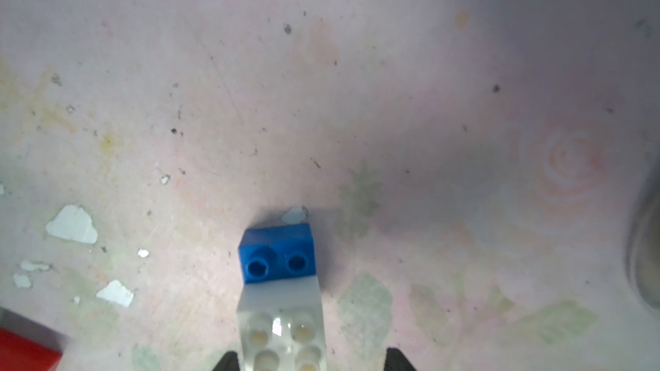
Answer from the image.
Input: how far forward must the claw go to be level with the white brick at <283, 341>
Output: Around 0.7 centimetres
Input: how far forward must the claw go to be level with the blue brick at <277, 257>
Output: Around 3.0 centimetres
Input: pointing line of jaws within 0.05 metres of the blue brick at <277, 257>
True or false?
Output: True
